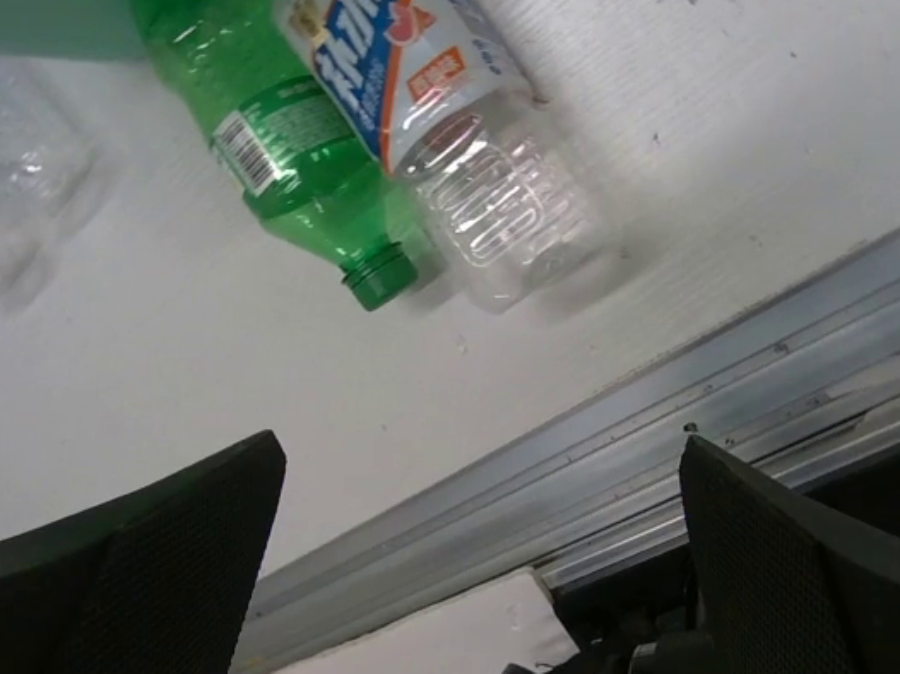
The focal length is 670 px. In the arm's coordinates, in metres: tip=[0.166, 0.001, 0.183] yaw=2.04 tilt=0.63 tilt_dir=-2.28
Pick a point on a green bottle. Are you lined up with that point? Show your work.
Green bottle: at (319, 194)
Going straight down, the gripper lands at: (598, 293)
Error right in the image ~ -0.110 m
Error up in the image ~ 0.046 m
Image right, in the arm's axes = (cos(yaw), sin(yaw)) = (cos(2.04), sin(2.04)) = (-0.452, 0.892)
Image up, in the arm's axes = (-sin(yaw), cos(yaw)) = (-0.892, -0.452)
Move = error right * image right + error up * image up = -0.110 * (-0.452, 0.892) + 0.046 * (-0.892, -0.452) = (0.009, -0.119) m
New position = tip + move = (0.166, 0.001) + (0.009, -0.119) = (0.175, -0.118) m
Distance to move = sqrt(0.009**2 + (-0.119)**2) = 0.119 m
Lined up (within 0.02 m)? 0.119 >= 0.02, so no
